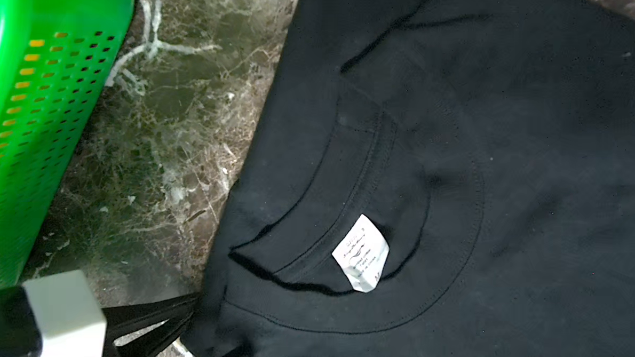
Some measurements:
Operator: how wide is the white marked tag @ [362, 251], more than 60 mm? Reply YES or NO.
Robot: NO.
